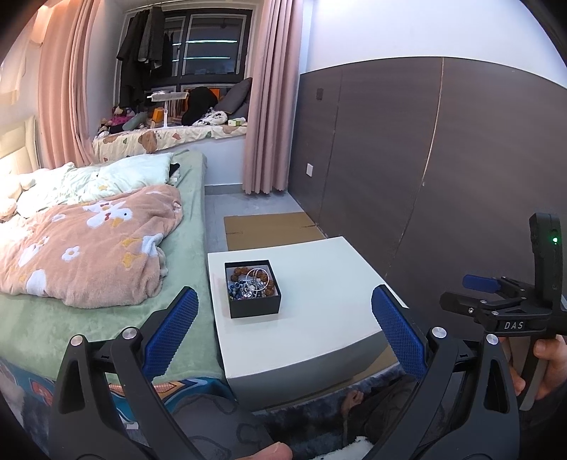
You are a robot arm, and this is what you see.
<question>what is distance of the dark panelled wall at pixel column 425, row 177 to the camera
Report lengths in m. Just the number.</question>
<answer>0.726</answer>
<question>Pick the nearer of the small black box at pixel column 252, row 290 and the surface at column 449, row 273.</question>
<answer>small black box at pixel column 252, row 290</answer>
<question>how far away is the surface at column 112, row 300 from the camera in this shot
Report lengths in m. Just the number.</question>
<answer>0.355</answer>
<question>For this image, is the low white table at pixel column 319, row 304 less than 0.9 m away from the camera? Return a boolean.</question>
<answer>true</answer>
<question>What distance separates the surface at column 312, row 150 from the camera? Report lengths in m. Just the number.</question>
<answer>1.627</answer>
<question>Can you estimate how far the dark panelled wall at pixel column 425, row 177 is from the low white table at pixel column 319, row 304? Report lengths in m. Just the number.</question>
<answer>0.668</answer>
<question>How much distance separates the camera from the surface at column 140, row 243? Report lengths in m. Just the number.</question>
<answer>0.479</answer>
